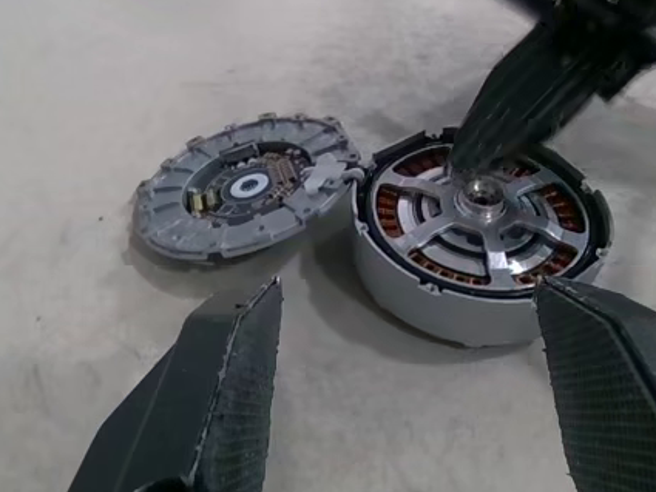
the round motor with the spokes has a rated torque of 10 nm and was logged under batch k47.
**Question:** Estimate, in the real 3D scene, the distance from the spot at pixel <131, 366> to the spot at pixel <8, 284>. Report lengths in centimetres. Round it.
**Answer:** 6

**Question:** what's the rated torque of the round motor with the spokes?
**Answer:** 10 nm

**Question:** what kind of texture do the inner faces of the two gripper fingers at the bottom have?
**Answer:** they have a fine ridged, grid-like texture.

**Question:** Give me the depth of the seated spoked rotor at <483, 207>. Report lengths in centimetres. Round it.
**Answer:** 20

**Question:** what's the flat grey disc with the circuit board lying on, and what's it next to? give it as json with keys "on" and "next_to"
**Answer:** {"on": "pale surface", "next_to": "round motor housing"}

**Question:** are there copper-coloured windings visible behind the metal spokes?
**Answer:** yes, copper-coloured windings show in the gaps between the spokes.

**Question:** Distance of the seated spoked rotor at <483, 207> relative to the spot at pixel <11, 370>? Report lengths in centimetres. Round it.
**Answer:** 16

